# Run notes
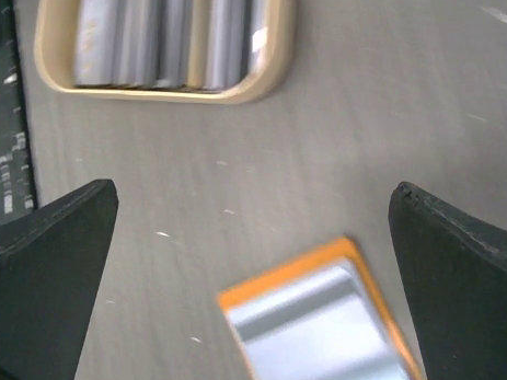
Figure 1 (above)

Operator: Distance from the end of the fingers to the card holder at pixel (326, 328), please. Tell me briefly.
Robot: 7.1 inches from the fingertips.
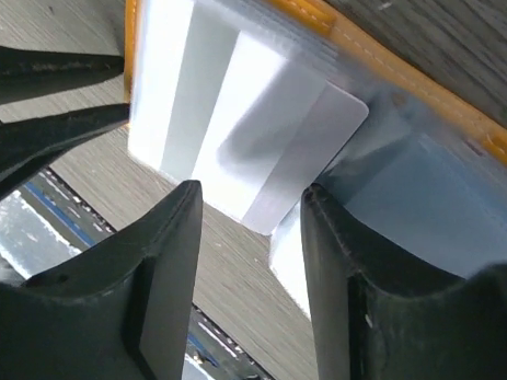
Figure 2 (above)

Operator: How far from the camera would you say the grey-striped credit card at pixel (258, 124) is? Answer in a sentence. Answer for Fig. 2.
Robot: It's about 5.2 inches away.
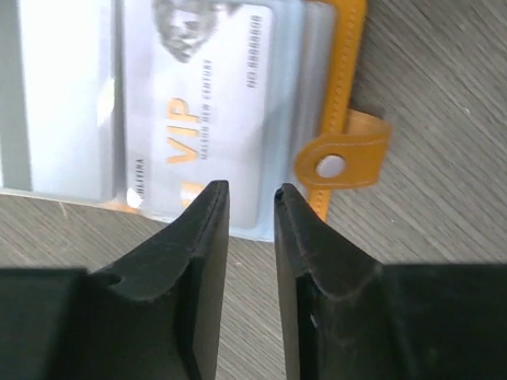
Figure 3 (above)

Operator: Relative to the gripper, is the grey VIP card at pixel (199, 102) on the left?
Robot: Yes.
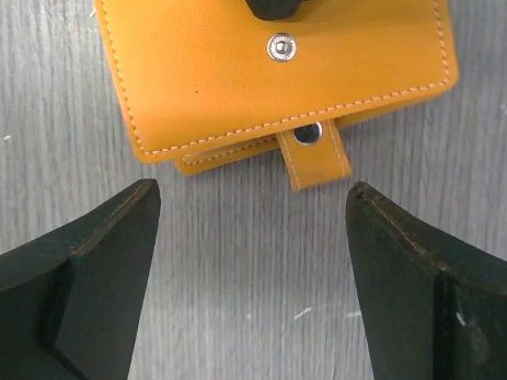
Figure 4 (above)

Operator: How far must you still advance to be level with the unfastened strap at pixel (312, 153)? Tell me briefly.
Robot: Still 0.5 inches.
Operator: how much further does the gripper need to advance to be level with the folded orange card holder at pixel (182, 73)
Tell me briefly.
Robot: Approx. 1.0 inches.
